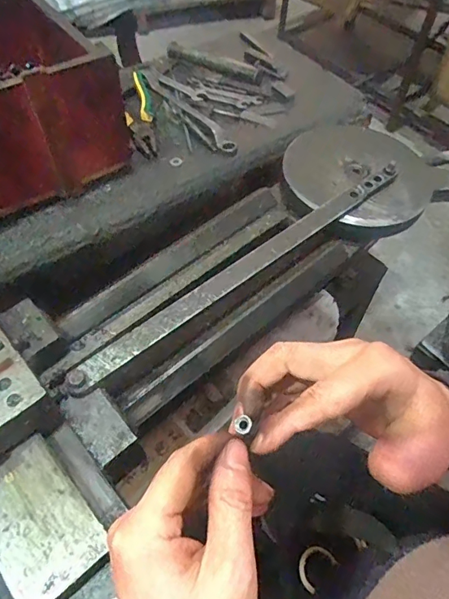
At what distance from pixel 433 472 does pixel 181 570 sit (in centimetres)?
12.3

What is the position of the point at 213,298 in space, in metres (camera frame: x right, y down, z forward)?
(-0.011, -0.002, 0.458)

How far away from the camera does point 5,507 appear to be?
1.104ft

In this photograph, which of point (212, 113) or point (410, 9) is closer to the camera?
point (212, 113)

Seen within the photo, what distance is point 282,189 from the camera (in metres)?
0.585

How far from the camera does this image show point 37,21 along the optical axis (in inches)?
25.58

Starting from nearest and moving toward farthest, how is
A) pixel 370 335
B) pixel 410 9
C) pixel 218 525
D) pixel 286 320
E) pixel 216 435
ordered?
pixel 218 525
pixel 216 435
pixel 286 320
pixel 370 335
pixel 410 9

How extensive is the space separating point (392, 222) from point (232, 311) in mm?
221

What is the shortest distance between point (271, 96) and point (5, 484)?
637 mm

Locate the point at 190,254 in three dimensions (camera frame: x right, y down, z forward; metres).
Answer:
(-0.040, -0.053, 0.530)

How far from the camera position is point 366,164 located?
0.587m

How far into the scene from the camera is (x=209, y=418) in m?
0.547

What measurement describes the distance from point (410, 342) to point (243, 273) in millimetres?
1113

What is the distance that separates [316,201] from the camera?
0.557 metres

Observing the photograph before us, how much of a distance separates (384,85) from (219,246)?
2054 mm

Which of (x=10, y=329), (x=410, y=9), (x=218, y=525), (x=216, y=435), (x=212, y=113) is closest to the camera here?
(x=218, y=525)

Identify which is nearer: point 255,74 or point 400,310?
point 255,74

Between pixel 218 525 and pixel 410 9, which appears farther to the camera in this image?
pixel 410 9

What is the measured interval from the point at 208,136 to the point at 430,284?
3.831 ft

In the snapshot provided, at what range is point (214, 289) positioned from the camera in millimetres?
463

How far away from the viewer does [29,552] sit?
1.058ft

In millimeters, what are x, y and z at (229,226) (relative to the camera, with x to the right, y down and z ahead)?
(5, -88, 549)

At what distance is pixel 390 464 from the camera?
0.718ft
